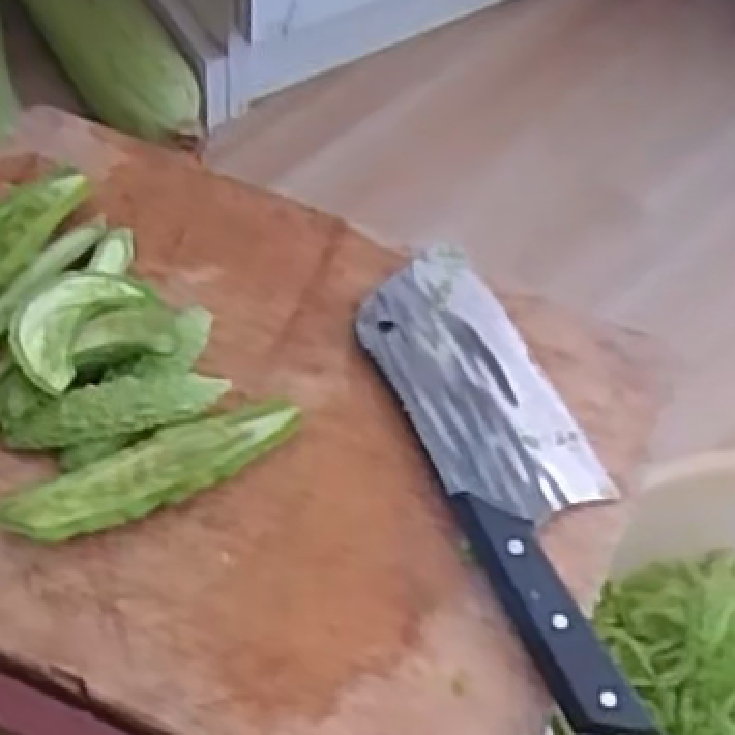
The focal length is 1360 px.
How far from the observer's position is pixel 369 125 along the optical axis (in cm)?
108.8

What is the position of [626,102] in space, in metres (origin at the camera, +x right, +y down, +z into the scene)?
(0.211, -0.216, 1.132)

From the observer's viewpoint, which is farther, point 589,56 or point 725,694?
point 589,56

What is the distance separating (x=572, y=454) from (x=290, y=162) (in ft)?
1.580

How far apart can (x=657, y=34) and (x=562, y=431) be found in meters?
0.615

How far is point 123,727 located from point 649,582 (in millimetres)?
394

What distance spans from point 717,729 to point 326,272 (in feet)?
1.116

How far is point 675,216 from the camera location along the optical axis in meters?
1.083

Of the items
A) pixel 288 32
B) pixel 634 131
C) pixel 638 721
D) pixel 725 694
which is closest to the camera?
pixel 638 721

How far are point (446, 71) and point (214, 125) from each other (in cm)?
19.3

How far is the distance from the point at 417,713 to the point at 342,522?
0.099 metres

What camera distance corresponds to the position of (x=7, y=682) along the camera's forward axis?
592 millimetres

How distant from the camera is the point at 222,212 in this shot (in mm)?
724

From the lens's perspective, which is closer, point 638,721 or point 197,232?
point 638,721

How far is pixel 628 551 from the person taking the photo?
0.865 m

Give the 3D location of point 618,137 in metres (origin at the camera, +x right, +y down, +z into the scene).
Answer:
(0.200, -0.184, 1.107)

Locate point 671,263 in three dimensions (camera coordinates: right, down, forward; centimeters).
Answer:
(23.2, -7.9, 105.7)

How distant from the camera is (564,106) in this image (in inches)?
43.95

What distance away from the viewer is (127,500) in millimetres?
623

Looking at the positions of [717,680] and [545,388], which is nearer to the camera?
[545,388]

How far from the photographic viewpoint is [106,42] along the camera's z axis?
3.360 feet

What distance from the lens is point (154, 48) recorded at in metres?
1.004

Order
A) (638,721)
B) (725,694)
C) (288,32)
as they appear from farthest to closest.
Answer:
(288,32) → (725,694) → (638,721)
